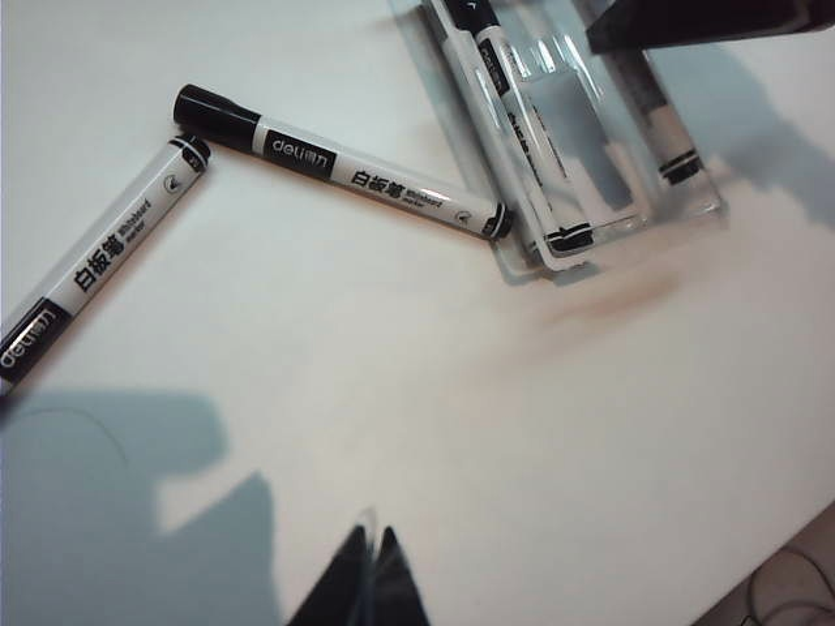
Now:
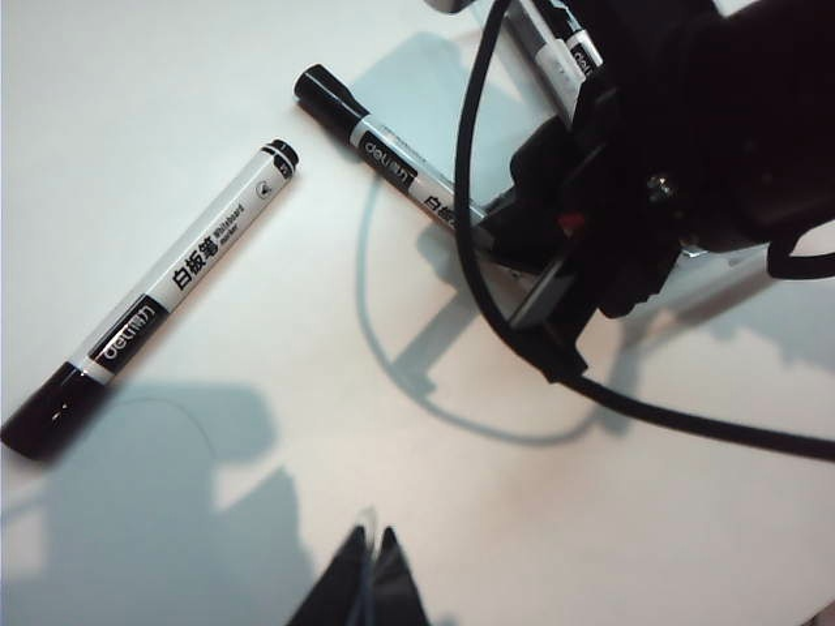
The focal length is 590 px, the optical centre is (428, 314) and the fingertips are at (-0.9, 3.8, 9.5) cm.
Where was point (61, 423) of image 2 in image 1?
out of view
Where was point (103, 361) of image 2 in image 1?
[1, 371]
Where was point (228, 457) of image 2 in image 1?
[171, 471]
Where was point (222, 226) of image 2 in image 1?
[127, 223]
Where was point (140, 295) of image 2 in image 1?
[39, 299]
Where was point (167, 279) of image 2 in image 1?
[68, 281]
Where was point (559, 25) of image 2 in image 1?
[471, 17]
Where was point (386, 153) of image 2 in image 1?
[298, 145]
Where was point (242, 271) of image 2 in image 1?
[153, 270]
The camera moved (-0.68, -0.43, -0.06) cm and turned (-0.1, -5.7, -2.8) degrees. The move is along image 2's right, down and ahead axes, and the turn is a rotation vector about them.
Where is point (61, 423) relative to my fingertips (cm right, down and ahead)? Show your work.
In image 1: out of view, so can't triangulate
Depth ≈ 19.7 cm
Right of the camera ≈ -12.1 cm
Down from the camera ≈ 3.6 cm
From the fingertips = (right, down, depth) − fingertips = (-12.1, 3.6, 19.7) − (-0.9, 3.8, 9.5) = (-11.2, -0.2, 10.2) cm
Between the fingers? no
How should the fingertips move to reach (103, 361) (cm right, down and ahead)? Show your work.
In image 1: (1, 371)
Lens distortion: small
Without the rotation = (1, 371) rotated by (0.1, 5.7, 2.8) degrees = (83, 348)
Disparity in x = 83 − 103 = -20 px
Pixels from centre = 83 − 428 = -345 px
Depth = (focal length × move right − pixels from centre × move ahead) / disparity = (590 × (-0.68) − (-345) × (-0.06)) / (-20) = (-401.2 − 20.7) / (-20) = -421.9 / (-20) = 21.1 cm
Right of the camera = (x − centre x) × depth / focal length = (103 − 428) × 21.1 / 590 = -11.6 cm
Down from the camera = (y − centre y) × depth / focal length = (361 − 314) × 21.1 / 590 = 1.7 cm
From the fingertips = (right, down, depth) − fingertips = (-11.6, 1.7, 21.1) − (-0.9, 3.8, 9.5) = (-10.7, -2.1, 11.6) cm
Between the fingers? no
